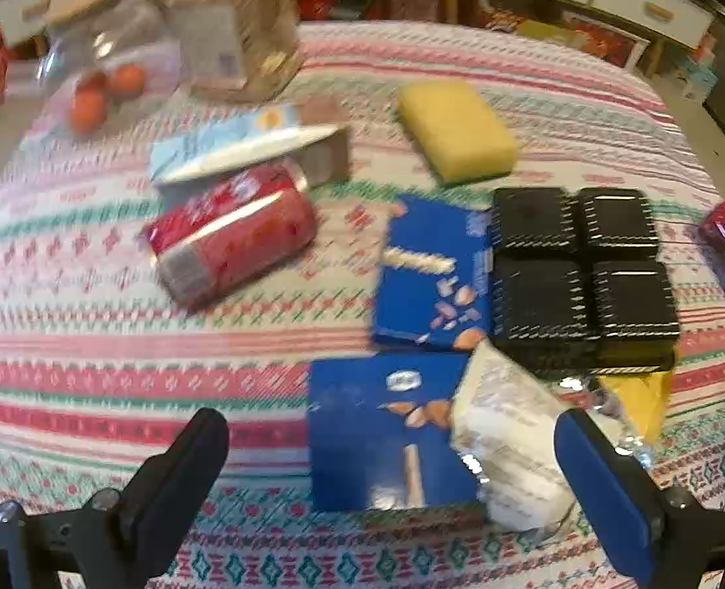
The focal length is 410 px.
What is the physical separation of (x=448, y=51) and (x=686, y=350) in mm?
346

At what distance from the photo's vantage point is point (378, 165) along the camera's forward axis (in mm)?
266

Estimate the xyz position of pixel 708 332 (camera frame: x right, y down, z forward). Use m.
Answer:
(0.252, 0.027, 0.215)

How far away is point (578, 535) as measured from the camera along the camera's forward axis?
0.16 meters

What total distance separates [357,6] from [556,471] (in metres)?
1.06

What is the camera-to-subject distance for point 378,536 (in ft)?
0.53

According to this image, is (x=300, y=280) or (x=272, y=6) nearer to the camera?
(x=300, y=280)

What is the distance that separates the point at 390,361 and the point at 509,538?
108 millimetres

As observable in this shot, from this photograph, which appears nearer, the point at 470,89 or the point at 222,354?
the point at 222,354

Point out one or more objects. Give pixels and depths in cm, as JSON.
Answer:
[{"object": "yellow wrapper", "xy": [638, 401], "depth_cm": 17.9}, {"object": "yellow sponge", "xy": [457, 131], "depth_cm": 25.0}, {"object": "blue box", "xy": [382, 434], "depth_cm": 16.5}, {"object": "red packet", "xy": [237, 236], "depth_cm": 18.6}, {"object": "striped tablecloth", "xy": [79, 381], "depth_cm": 18.8}, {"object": "crumpled white wrapper", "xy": [507, 447], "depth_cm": 15.5}]

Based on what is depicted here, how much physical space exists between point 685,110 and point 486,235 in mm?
1398

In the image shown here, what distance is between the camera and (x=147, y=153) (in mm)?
270

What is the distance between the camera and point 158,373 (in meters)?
0.19

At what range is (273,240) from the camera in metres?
0.20

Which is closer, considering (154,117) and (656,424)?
(656,424)

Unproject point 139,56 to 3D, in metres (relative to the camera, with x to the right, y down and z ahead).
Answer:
(-0.204, -0.213, 0.276)

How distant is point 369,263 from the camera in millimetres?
228

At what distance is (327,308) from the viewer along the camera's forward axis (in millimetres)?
214
